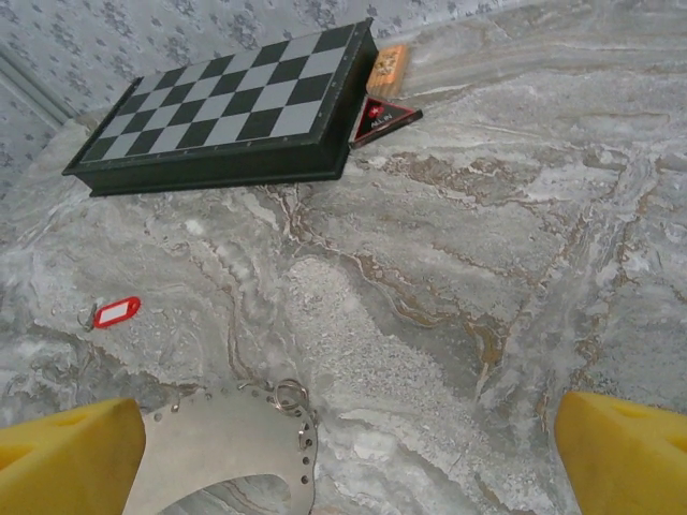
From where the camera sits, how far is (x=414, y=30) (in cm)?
45.8

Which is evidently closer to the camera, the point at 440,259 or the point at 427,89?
the point at 440,259

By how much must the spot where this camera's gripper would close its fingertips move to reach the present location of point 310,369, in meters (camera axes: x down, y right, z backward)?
(0.037, -0.023, -0.178)

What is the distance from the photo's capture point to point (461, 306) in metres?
0.256

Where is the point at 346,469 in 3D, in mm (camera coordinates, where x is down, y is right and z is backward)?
(116, 1, -228)

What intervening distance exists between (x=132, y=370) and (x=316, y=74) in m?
0.307

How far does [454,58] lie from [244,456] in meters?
0.381

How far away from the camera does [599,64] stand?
0.323m

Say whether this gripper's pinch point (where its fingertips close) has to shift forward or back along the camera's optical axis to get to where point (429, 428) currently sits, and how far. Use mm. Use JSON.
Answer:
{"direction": "forward", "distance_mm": 131}

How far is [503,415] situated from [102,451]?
190mm

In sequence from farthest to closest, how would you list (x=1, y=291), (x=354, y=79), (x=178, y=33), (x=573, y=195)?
1. (x=178, y=33)
2. (x=1, y=291)
3. (x=354, y=79)
4. (x=573, y=195)

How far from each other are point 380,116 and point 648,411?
0.340 meters

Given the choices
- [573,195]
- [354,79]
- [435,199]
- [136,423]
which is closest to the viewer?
[136,423]

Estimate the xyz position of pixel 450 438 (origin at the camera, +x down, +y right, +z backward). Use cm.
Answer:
(9.4, 5.5, -21.8)

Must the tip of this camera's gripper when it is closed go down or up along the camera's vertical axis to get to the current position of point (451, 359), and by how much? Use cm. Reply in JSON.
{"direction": "down", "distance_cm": 2.3}

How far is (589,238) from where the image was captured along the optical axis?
0.248m

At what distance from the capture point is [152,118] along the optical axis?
0.485 metres

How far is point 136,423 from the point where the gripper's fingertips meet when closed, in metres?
0.048

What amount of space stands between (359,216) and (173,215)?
0.213 metres

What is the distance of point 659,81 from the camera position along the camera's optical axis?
293 millimetres

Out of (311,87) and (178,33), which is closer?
(311,87)

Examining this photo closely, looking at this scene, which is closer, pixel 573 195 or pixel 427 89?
pixel 573 195

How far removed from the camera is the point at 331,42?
0.421 meters

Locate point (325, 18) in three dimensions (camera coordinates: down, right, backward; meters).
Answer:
(-0.289, -0.023, -0.502)

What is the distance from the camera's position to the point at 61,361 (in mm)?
370

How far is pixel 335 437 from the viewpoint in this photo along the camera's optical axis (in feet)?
0.790

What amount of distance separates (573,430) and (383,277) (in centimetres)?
20.4
